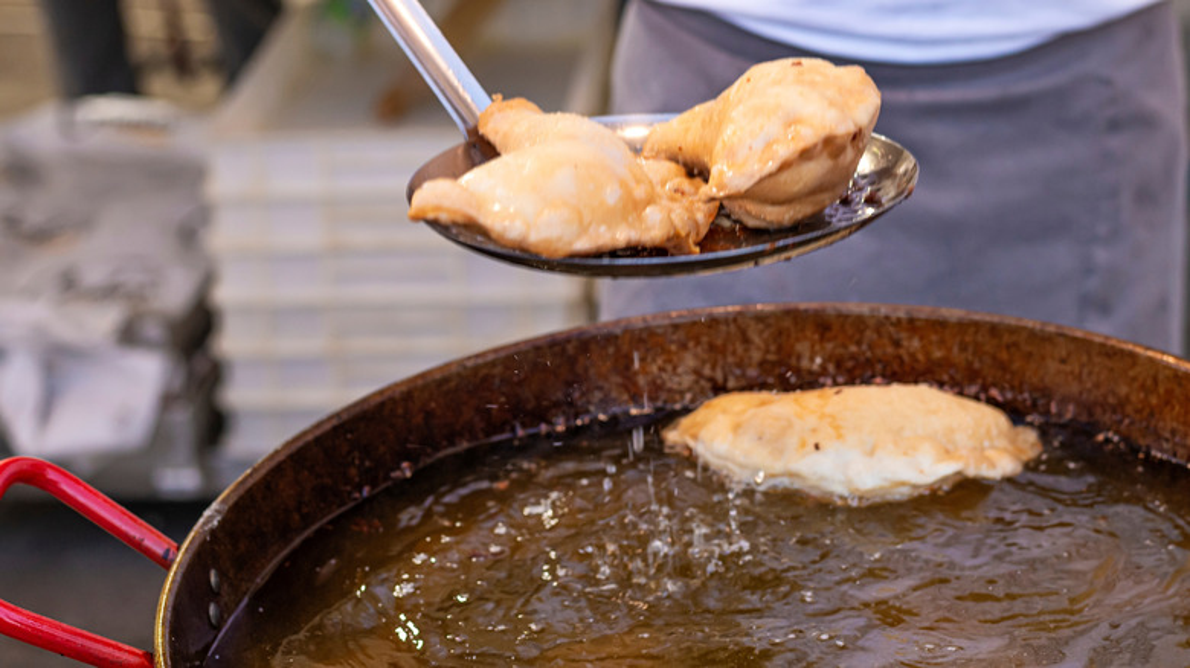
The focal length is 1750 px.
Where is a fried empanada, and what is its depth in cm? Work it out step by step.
Pixel: (855, 439)
Edge pixels: (665, 436), (1041, 446)
Span in the image = √((1041 - 665)² + (446 - 436)²) = 376 px
Real span ≈ 13.5 cm
Depth = focal length · real span / span in the image = 1750 · 13.5 / 376 = 62.8 cm
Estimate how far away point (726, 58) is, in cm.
76.0
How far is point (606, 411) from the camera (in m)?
0.658
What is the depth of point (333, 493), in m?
0.605
